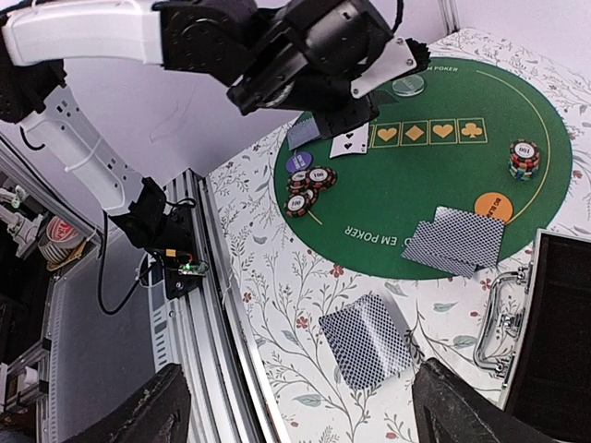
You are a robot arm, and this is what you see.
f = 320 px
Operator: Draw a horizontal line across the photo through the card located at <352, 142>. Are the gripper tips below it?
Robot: Yes.
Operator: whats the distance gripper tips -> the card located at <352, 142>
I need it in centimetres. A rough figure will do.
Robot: Right now, the card located at <352, 142> is 44 cm from the gripper tips.
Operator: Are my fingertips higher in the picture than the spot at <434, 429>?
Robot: Yes.
